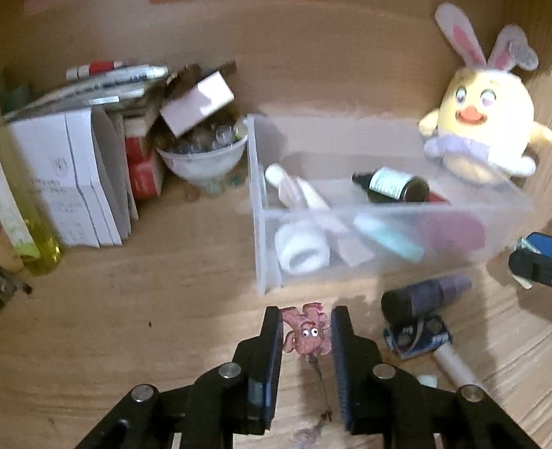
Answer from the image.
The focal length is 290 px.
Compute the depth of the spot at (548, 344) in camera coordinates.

15.7 centimetres, roughly.

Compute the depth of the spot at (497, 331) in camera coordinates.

17.8 centimetres, roughly.

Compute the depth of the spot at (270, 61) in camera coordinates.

32.1 centimetres, roughly.

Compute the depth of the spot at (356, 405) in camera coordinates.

6.2 centimetres, roughly.

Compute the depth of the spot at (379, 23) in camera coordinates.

30.3 centimetres, roughly.

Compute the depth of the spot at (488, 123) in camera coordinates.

28.0 centimetres, roughly.

